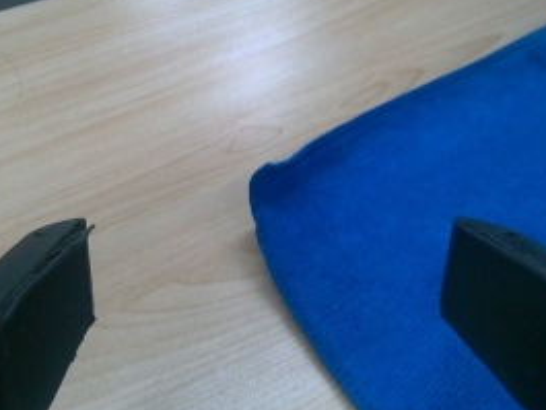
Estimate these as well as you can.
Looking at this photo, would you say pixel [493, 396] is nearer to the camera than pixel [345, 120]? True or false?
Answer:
True.
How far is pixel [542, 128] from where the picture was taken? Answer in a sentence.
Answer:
From the lens, pixel [542, 128] is about 24.5 centimetres away.
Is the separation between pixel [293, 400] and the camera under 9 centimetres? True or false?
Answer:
False.
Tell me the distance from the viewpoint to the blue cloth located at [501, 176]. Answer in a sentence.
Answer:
The depth of the blue cloth located at [501, 176] is 22.3 centimetres.
